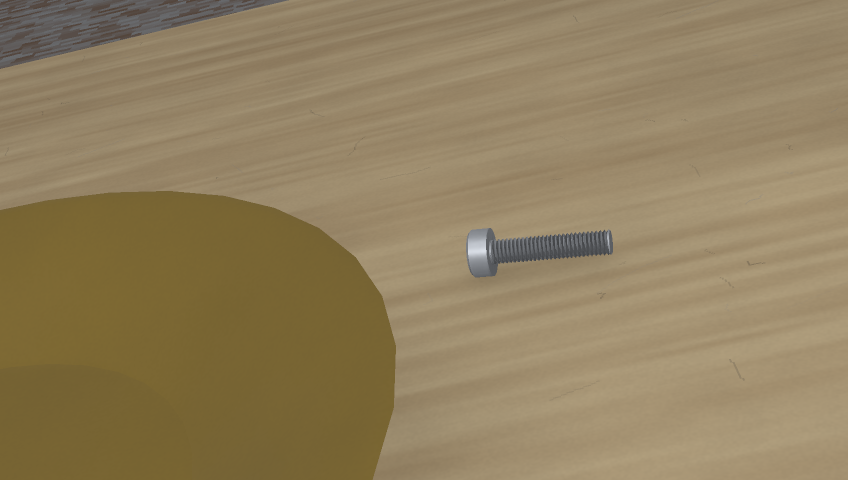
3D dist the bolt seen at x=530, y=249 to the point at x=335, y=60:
6in
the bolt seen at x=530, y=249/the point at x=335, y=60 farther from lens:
the point at x=335, y=60
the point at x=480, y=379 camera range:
9in
